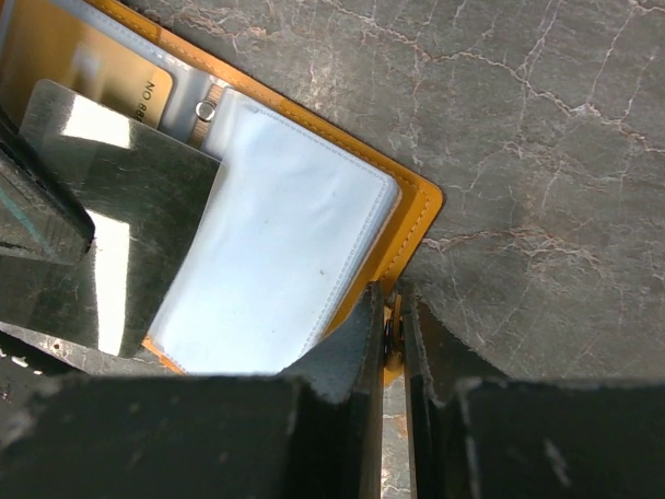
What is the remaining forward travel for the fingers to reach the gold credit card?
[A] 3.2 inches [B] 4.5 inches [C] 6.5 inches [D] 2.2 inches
D
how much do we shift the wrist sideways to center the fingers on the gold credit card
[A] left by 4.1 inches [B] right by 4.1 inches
A
